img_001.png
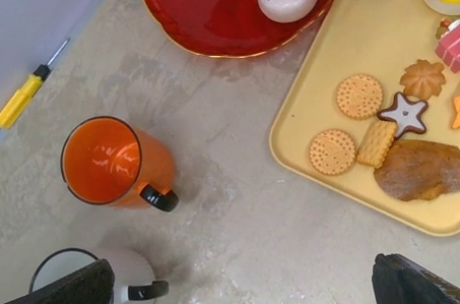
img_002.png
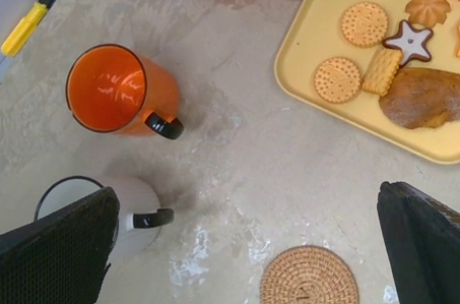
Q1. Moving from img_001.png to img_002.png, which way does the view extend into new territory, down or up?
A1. down

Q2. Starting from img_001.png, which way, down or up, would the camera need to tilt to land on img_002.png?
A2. down

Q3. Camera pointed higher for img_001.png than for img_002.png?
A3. yes

